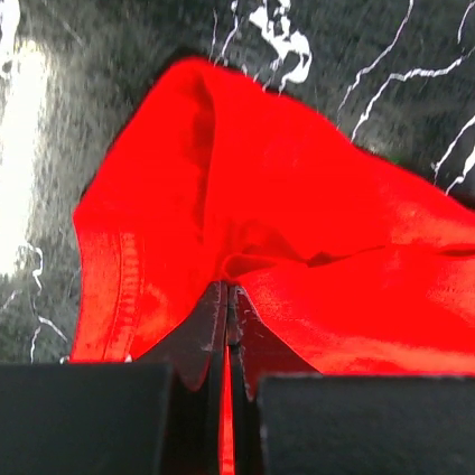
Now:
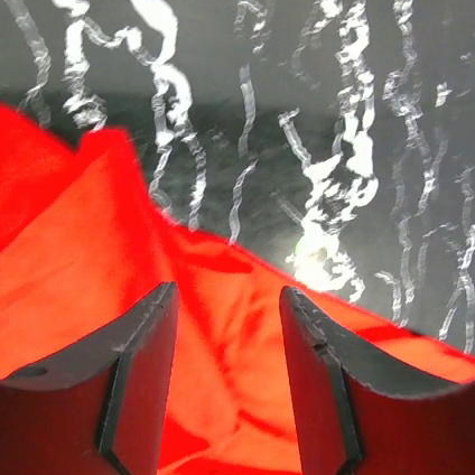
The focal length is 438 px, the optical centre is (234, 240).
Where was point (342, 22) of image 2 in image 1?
out of view
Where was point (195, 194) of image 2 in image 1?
out of view
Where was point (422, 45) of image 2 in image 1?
out of view
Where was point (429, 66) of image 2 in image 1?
out of view
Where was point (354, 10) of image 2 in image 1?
out of view
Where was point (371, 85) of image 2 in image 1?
out of view
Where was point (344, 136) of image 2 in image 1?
out of view
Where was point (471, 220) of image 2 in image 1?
out of view
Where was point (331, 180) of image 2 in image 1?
out of view
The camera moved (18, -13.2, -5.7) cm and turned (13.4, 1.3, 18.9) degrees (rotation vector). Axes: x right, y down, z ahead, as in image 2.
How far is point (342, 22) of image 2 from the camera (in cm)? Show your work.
Match in image 1: out of view, so can't triangulate
Depth by eye: about 29.0 cm
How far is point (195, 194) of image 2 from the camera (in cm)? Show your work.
Match in image 1: out of view, so can't triangulate
Depth by eye: about 27.2 cm
